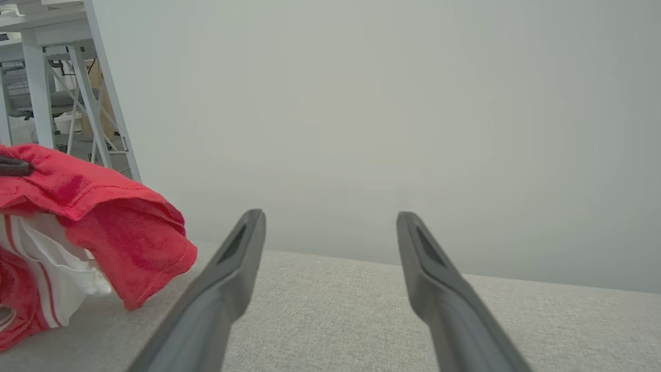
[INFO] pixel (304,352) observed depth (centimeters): 27.2
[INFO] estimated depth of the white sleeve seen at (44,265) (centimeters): 26.1
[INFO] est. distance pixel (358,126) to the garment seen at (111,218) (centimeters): 38.1
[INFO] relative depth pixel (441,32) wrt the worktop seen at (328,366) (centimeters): 20.6
